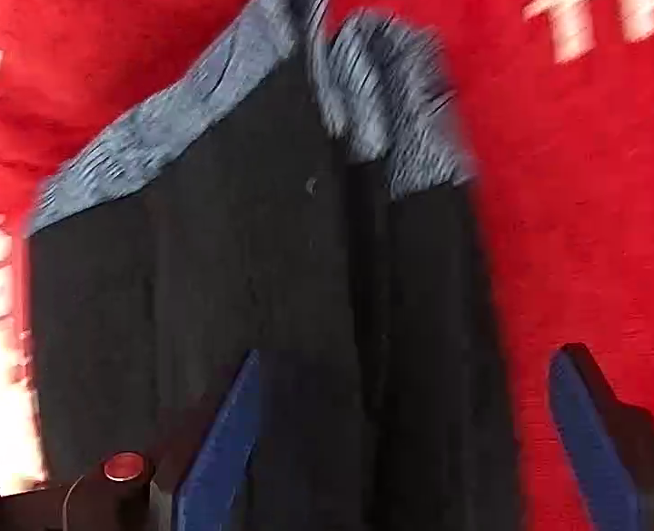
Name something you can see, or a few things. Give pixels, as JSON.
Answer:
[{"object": "pants", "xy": [274, 349]}]

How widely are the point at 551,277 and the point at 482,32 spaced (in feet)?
0.28

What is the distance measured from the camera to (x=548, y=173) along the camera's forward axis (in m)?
0.16

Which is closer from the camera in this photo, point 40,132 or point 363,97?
point 363,97

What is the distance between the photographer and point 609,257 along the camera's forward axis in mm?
147

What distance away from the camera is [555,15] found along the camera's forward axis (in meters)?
0.15

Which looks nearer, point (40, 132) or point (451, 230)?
point (451, 230)

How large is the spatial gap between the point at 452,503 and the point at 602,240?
0.09 m

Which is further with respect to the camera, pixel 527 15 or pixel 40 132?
pixel 40 132

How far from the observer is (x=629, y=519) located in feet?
0.21

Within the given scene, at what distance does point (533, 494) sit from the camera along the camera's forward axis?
157 mm

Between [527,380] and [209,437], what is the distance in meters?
0.11

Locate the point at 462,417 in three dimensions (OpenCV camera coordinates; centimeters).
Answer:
(3.6, 4.2, 14.6)

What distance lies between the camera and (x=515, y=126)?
166 millimetres

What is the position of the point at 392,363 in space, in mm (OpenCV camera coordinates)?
(18, 28, 155)

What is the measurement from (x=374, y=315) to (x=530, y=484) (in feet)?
0.24

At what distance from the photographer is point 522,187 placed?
6.50 inches

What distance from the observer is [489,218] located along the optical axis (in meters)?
0.17
